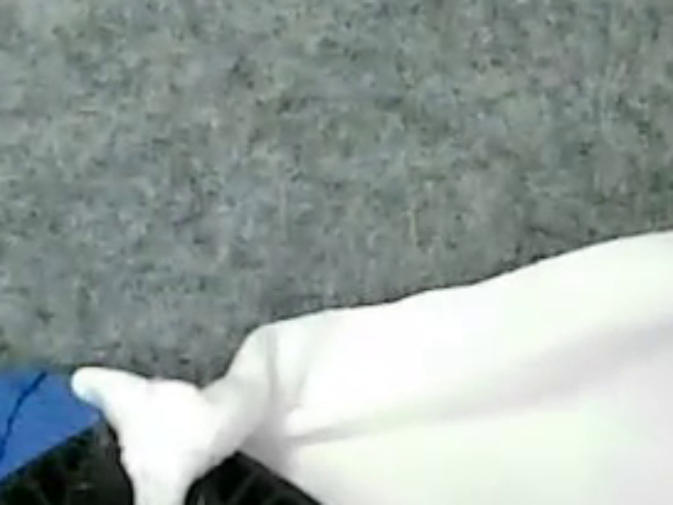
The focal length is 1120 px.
What's the depth to the surface at (x=267, y=240)? (in mm) -> 154
What's the depth to the surface at (x=378, y=112)? (in mm) -> 160
What's the depth to the surface at (x=8, y=429)? (in mm) -> 126
What's the depth to the surface at (x=666, y=286)? (in mm) -> 146
What's the depth to the surface at (x=541, y=488)? (in mm) -> 141
What's the depth to the surface at (x=154, y=176)? (in mm) -> 155
How long would a straight line from the surface at (x=378, y=112) to the surface at (x=38, y=94) be? (in mm) -> 48
Looking at this photo, what's the depth of the surface at (x=38, y=94)? (in mm) -> 156
